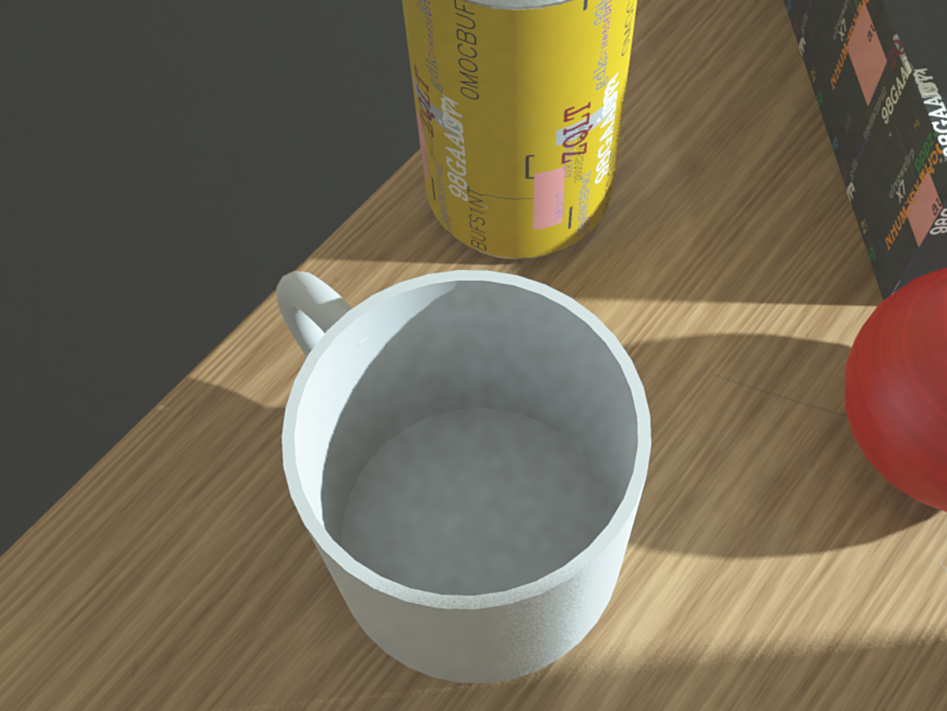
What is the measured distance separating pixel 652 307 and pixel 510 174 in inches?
2.81

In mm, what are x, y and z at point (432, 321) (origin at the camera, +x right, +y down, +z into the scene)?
(-11, -9, 291)

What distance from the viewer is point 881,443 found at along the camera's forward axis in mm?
297

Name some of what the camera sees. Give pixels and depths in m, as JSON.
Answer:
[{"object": "mug", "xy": [465, 464], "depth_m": 0.334}]

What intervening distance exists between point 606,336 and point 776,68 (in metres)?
0.194

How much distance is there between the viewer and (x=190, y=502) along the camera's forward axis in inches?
13.21

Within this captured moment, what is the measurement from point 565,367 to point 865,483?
10.6 centimetres

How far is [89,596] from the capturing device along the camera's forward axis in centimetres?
32.3

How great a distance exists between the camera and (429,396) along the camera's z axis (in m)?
0.329

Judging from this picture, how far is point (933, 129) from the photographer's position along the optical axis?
0.311 meters

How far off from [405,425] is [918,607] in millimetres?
160

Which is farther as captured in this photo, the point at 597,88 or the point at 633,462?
the point at 597,88

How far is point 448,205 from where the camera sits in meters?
0.357

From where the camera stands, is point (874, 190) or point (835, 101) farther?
point (835, 101)

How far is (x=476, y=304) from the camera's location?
0.936 ft

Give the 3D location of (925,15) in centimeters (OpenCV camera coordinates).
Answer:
(13.8, -10.4, 33.1)

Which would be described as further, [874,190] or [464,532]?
[874,190]

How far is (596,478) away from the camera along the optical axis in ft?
1.083
